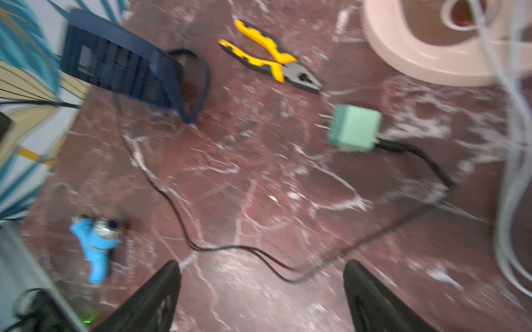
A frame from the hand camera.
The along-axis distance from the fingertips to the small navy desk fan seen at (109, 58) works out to 17.2 centimetres.
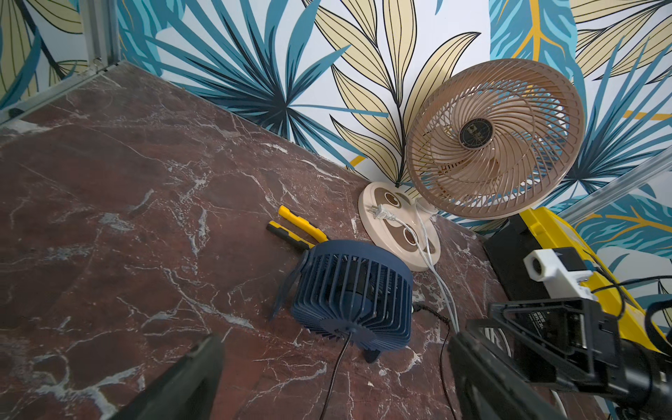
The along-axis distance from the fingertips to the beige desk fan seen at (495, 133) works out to 30.0 centimetres.
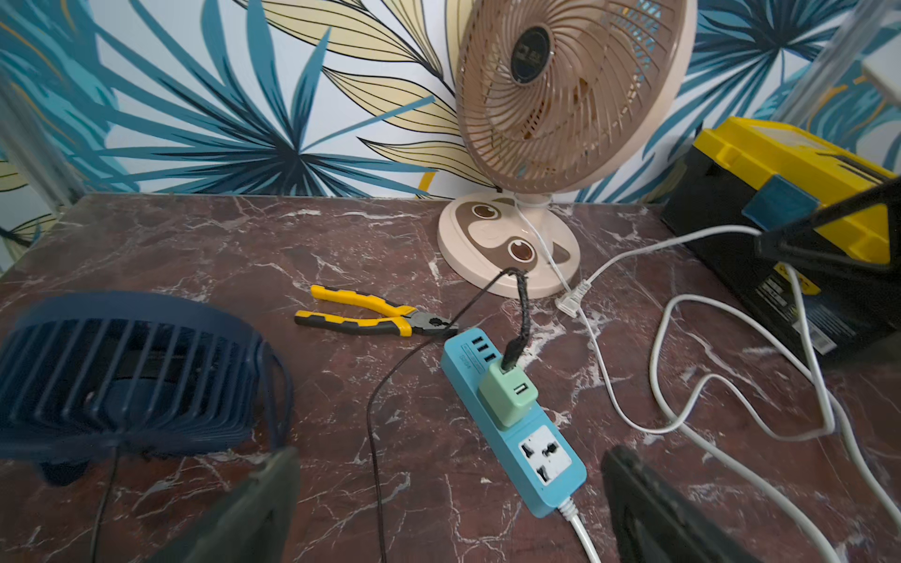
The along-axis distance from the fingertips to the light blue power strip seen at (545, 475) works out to 9.8 centimetres.
